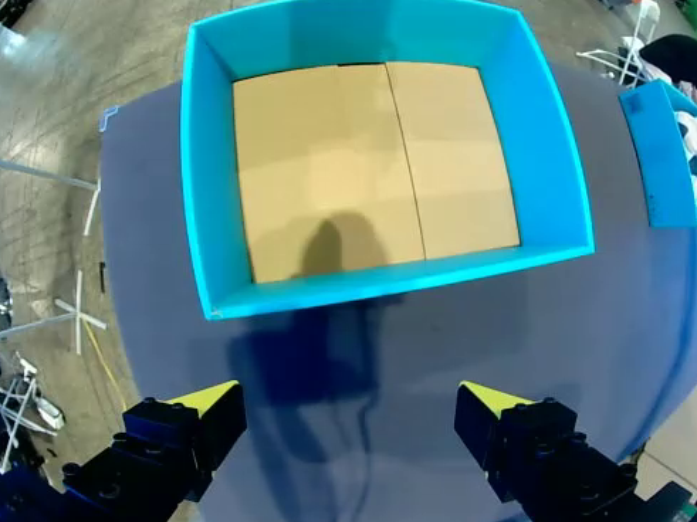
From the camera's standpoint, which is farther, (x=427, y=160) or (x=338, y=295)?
(x=427, y=160)

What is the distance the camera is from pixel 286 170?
350 millimetres

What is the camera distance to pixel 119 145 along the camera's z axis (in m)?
0.34

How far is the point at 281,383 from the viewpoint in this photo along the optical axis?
1.186ft

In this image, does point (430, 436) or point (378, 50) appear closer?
point (378, 50)

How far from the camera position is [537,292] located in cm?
37.7

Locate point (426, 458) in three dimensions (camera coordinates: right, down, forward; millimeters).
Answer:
(119, 302, 376)

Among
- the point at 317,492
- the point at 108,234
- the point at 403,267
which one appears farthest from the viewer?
the point at 317,492

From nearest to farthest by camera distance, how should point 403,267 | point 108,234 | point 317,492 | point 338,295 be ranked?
1. point 338,295
2. point 403,267
3. point 108,234
4. point 317,492

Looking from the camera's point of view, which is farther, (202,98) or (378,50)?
(378,50)

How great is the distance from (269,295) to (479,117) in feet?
1.19

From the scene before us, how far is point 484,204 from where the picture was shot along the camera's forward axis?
0.36 meters

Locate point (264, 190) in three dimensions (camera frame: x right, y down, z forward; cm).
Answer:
(-10.2, -8.6, 34.9)

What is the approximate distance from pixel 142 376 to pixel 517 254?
1.711 ft

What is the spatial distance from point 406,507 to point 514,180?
1.790ft

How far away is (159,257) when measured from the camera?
0.35 metres

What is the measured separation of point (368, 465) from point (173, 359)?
32.2 cm

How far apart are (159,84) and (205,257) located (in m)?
1.48

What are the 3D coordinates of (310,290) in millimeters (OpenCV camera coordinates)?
(-32, 24, 247)

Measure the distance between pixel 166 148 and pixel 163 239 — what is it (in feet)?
0.42

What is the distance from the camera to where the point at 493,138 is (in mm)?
363

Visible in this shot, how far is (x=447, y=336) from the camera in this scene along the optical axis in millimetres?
371

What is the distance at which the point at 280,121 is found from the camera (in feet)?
1.13
